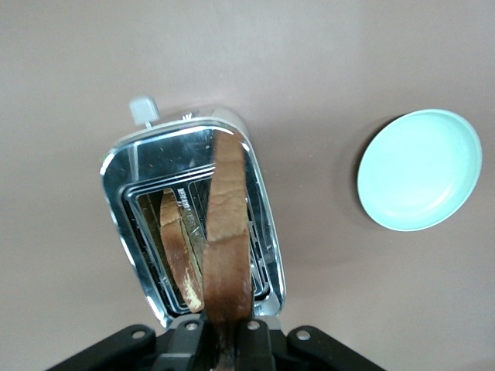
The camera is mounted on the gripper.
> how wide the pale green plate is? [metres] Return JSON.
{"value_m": 0.203}
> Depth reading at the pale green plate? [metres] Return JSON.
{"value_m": 0.488}
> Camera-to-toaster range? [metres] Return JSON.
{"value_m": 0.274}
